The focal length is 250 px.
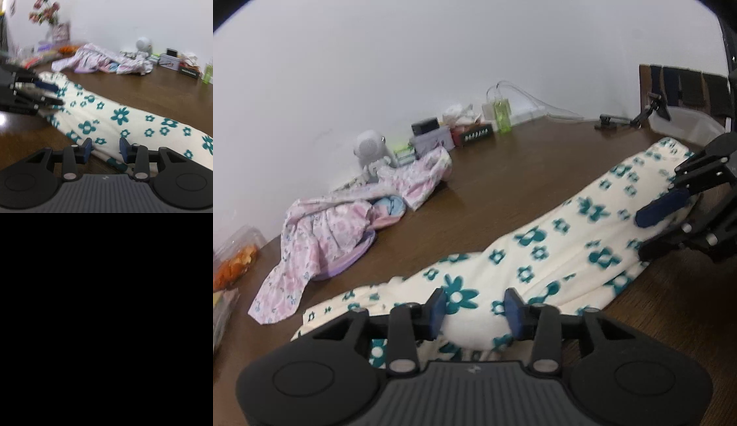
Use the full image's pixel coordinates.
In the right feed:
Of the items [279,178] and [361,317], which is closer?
[361,317]

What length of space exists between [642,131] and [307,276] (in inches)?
27.67

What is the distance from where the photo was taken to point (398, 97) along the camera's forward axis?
1.858ft

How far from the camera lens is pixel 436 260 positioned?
258mm

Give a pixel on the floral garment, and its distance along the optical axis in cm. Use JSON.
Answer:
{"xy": [566, 251], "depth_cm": 19.0}

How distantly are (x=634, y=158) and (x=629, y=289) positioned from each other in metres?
0.179

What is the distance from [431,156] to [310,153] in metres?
0.406

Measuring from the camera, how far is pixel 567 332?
91 mm

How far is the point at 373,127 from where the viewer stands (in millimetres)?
575

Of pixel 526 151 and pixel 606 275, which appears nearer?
pixel 606 275

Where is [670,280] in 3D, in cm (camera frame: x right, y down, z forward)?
(16.1, 3.5, 15.0)

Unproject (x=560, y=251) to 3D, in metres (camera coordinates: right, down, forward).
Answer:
(0.070, 0.011, 0.192)

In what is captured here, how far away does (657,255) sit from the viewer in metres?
0.155

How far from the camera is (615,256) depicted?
0.176 m

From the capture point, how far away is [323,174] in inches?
22.11

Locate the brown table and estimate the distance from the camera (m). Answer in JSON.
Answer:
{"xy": [540, 170], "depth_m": 0.372}

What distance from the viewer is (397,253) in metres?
0.290

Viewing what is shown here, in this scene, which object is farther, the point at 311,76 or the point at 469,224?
the point at 311,76

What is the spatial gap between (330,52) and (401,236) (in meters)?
0.571
